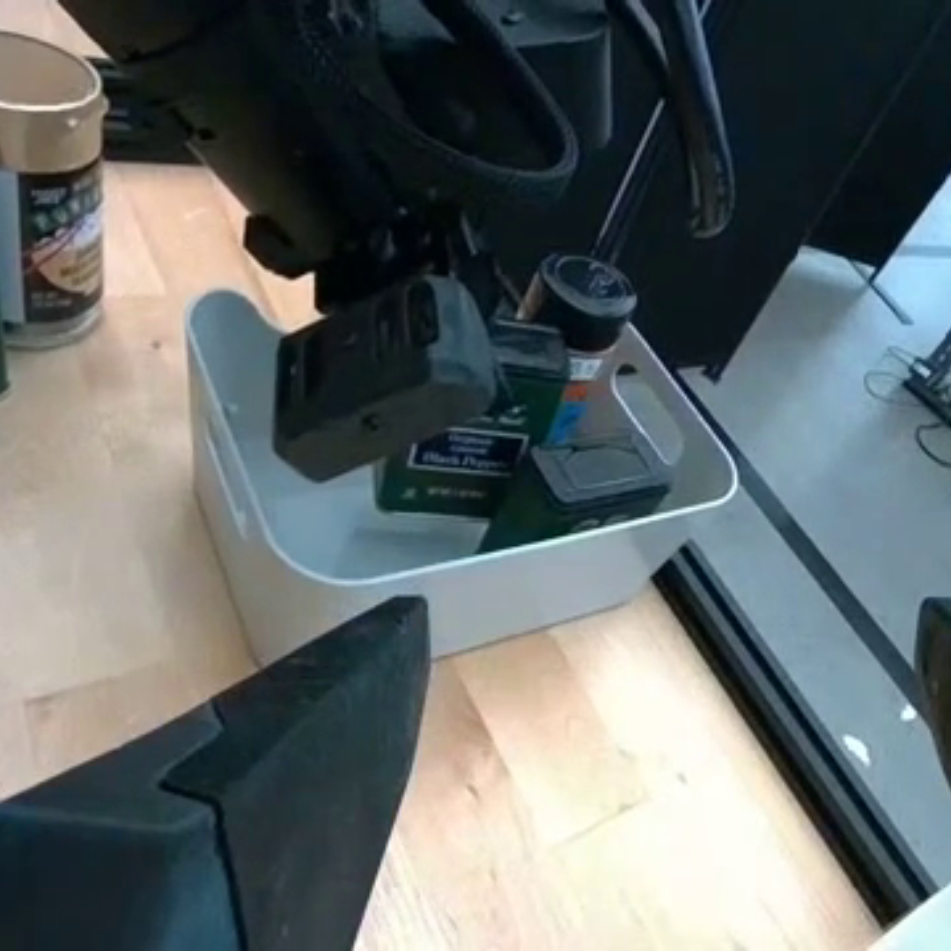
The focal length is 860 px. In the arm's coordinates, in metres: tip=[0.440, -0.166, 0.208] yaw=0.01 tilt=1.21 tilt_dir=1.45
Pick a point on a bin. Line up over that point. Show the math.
Bin: pixel (294, 571)
Going straight down, the gripper lands: below the picture
Offset right in the picture ~ -0.061 m
Offset up in the picture ~ 0.099 m
Picture right, in the arm's axes = (cos(yaw), sin(yaw)) = (cos(0.01), sin(0.01)) = (1.000, 0.010)
Picture up, in the arm's axes = (-sin(yaw), cos(yaw)) = (-0.010, 1.000)
Move = offset right * picture right + offset up * picture up = -0.061 * (1.000, 0.010) + 0.099 * (-0.010, 1.000) = (-0.062, 0.098) m
New position = tip + move = (0.440, -0.166) + (-0.062, 0.098) = (0.378, -0.068) m
Distance to move = sqrt((-0.062)**2 + 0.098**2) = 0.116 m
Already lined up (within 0.02 m)? 0.116 >= 0.02, so no
